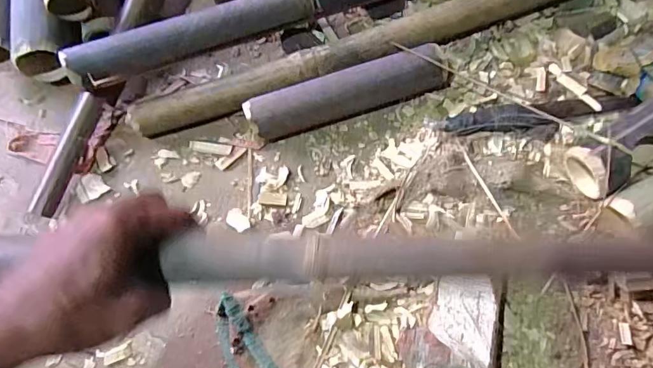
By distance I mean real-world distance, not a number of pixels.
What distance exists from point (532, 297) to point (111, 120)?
1.888ft

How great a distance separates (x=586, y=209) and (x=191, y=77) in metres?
0.55

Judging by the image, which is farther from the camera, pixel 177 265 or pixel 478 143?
pixel 478 143

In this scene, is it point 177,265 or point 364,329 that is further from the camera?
point 364,329

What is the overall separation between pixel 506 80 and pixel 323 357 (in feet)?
1.41

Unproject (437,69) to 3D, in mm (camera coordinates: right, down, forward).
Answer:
(145, -148, 581)

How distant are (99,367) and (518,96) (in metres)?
0.60

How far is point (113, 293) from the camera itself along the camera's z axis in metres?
0.30

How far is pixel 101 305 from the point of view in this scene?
0.958 ft

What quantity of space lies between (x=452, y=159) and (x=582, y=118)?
0.19 m

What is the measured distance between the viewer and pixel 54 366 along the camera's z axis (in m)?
0.53

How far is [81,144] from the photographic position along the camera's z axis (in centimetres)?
60.0

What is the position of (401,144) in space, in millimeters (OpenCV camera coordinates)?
(100, -51, 593)

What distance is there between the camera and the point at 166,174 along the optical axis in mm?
600

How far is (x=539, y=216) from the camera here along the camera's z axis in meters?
0.54

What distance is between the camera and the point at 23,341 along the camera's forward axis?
0.27 meters

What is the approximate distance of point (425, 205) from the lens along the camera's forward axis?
0.55 m

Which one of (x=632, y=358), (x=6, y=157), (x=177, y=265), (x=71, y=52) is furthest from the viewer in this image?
(x=6, y=157)

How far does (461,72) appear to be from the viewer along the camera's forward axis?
0.62 meters

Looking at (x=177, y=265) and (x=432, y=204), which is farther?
(x=432, y=204)

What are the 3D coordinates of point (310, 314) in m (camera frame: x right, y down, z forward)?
(-0.016, 0.145, 0.515)

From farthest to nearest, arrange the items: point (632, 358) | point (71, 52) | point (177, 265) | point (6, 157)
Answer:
point (6, 157)
point (71, 52)
point (632, 358)
point (177, 265)

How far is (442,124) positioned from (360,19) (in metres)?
0.22
